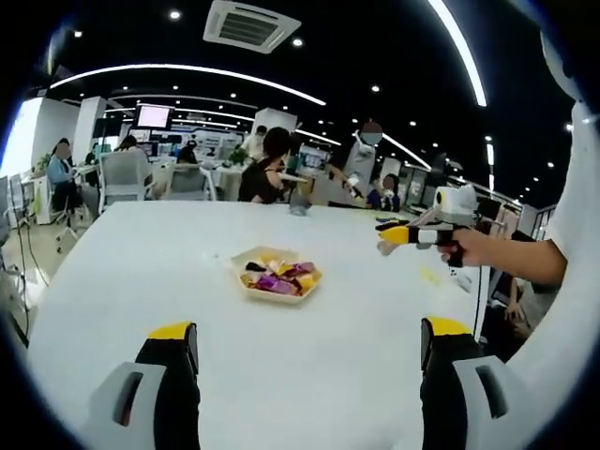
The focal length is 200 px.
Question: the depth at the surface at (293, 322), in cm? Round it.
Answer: 34 centimeters

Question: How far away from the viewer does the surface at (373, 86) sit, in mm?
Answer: 2786 millimeters

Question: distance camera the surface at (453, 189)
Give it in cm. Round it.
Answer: 27 centimeters

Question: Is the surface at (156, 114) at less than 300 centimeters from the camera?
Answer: yes

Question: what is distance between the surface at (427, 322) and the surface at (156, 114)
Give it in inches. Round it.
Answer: 118 inches

